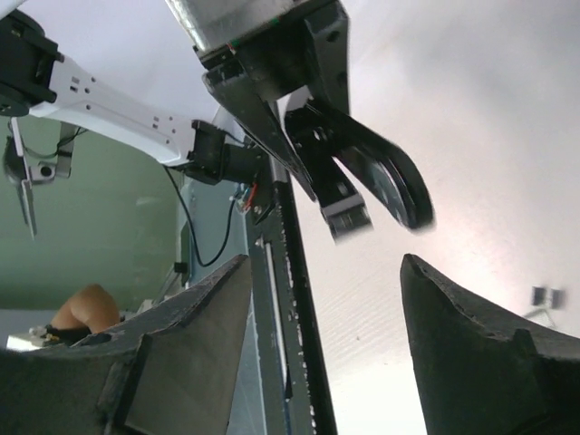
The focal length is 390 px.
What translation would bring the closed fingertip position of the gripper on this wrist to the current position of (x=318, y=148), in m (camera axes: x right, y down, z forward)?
(0.002, -0.055, 0.061)

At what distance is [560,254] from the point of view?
237mm

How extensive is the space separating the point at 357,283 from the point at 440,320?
33.1 cm

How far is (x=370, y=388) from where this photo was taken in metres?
0.38

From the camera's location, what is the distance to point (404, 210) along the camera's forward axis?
14.1cm

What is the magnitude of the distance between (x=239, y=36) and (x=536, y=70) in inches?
9.31

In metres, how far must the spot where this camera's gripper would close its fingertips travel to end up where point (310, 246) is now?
0.37

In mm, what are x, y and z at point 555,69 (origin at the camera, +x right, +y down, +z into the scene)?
(188, -105, 256)

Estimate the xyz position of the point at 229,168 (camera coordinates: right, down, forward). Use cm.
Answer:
(-9.6, -8.1, 65.0)

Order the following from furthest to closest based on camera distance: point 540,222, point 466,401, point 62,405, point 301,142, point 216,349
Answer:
point 540,222
point 301,142
point 216,349
point 466,401
point 62,405

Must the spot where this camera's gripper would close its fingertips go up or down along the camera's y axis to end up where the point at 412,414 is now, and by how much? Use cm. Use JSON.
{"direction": "down", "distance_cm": 15.4}

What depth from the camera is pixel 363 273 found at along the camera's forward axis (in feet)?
1.35

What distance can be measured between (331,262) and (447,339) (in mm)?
382

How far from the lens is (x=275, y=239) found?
59.8cm

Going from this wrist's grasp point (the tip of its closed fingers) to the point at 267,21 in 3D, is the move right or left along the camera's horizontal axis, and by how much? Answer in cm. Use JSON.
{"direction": "left", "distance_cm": 2.2}

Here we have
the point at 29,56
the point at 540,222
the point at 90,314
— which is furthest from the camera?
the point at 90,314

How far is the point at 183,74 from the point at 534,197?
78.4 cm

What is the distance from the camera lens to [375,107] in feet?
1.43

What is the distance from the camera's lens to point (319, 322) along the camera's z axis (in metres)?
0.47

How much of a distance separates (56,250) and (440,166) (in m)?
2.01

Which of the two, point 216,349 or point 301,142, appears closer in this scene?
point 216,349

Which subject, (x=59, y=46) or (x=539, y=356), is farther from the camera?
(x=59, y=46)

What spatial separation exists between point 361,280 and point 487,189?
17.0 cm

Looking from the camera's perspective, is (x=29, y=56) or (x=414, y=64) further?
(x=29, y=56)

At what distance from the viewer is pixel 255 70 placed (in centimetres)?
22.4

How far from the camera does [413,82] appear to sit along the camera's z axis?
1.259ft

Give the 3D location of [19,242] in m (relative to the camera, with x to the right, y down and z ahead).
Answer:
(-1.201, 0.111, 1.859)
